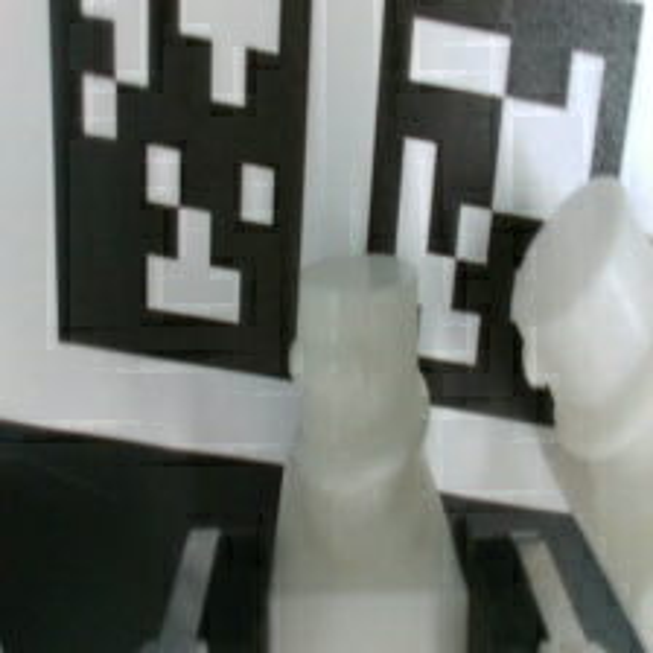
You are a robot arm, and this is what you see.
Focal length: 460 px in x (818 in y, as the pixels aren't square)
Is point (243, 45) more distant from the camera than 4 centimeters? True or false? True
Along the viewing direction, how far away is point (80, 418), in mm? 97
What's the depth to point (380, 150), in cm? 9.0
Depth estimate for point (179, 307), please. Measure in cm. 9.4
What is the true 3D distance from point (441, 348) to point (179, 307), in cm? 5.4
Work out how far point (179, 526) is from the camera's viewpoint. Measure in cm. 10.1
